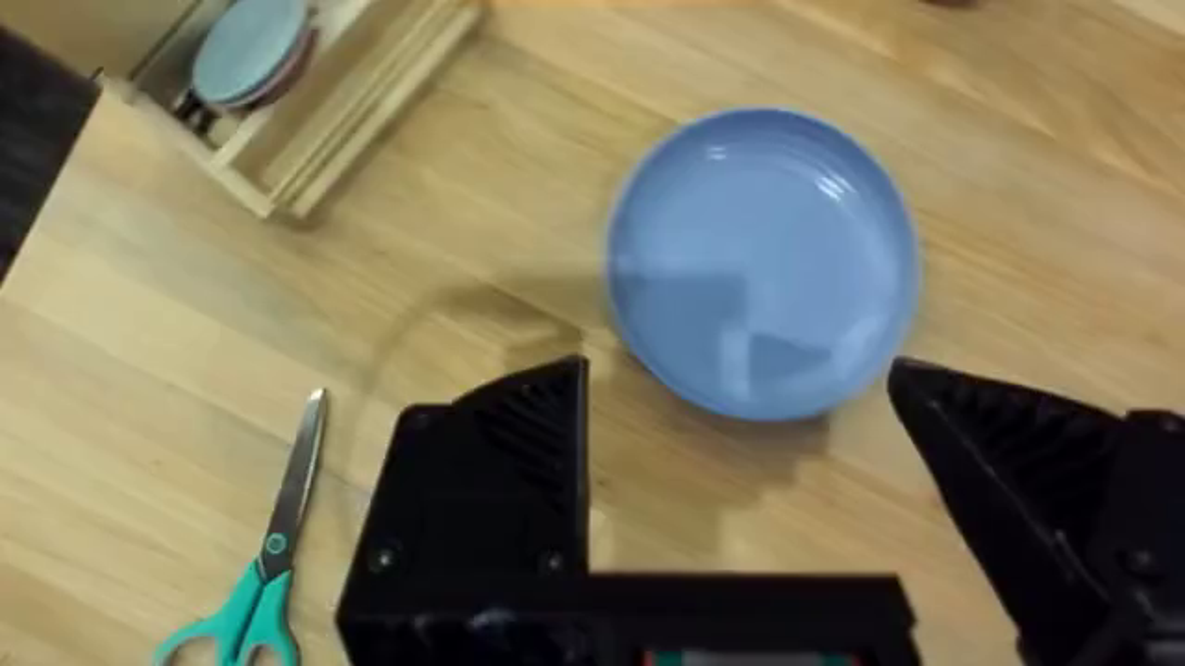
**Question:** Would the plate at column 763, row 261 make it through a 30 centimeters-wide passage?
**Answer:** Yes.

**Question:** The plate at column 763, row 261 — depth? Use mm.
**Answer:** 408 millimeters.

